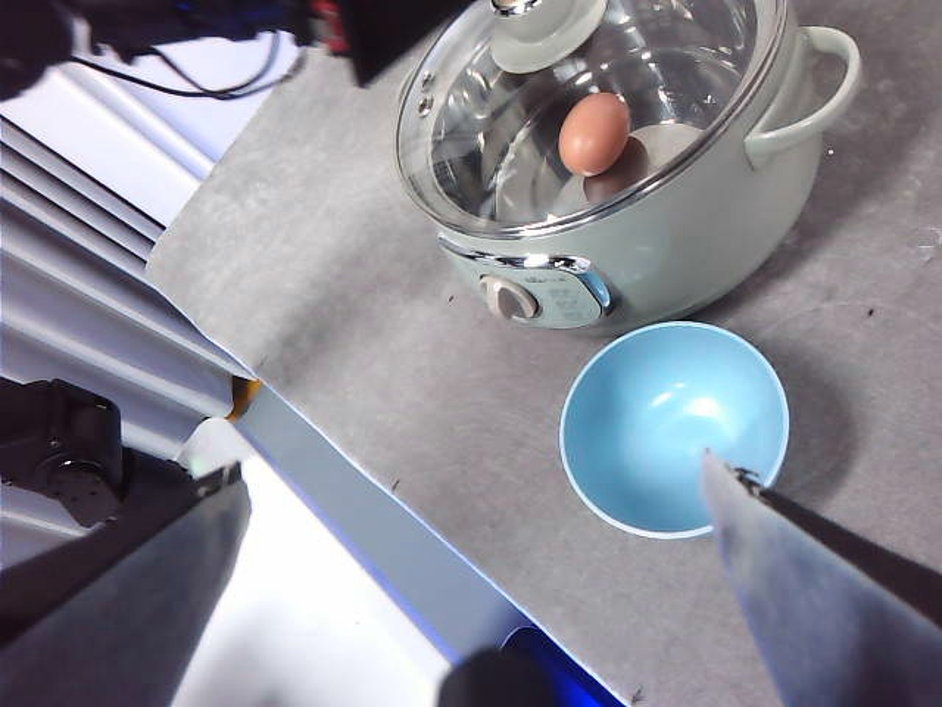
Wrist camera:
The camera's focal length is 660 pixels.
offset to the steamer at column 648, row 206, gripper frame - right 8.2 cm, up 2.0 cm, forward 21.6 cm
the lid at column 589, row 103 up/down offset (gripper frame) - up 6.6 cm
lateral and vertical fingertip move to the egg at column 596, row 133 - right 7.4 cm, up 4.9 cm
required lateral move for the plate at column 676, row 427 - right
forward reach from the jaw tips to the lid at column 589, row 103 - 34.6 cm
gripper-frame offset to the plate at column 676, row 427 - right 11.6 cm, down 11.3 cm, forward 23.6 cm
